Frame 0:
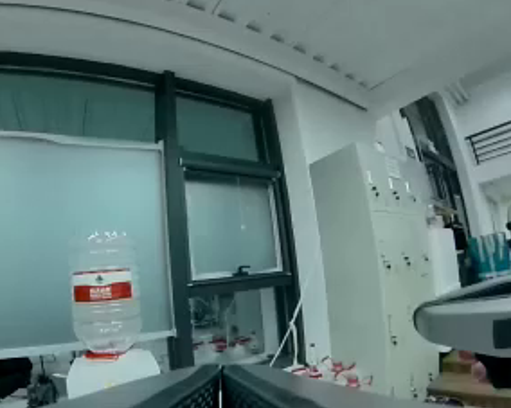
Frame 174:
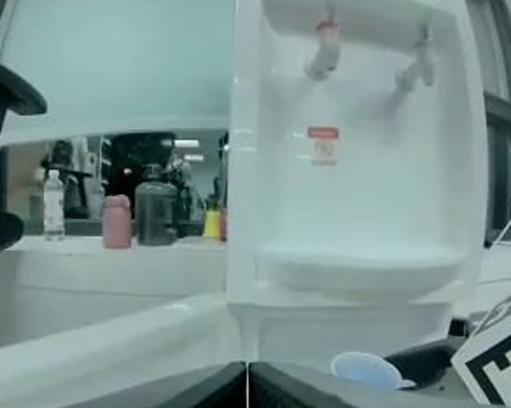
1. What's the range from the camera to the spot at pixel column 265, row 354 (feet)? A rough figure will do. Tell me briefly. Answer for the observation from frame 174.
Looks like 1 ft.
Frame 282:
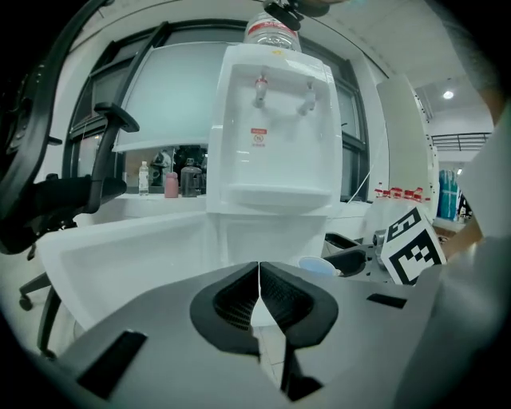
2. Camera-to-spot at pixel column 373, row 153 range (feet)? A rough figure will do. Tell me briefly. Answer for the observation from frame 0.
6 ft or so.
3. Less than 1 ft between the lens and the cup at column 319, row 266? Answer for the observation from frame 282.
yes
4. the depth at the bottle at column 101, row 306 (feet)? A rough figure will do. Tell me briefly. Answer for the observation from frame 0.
About 2 ft from the camera.
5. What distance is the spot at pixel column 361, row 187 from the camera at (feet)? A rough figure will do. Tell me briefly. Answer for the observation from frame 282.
Depth: 4 ft.
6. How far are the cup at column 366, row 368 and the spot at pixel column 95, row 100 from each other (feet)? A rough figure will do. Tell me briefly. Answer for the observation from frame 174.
Estimated: 4 ft.
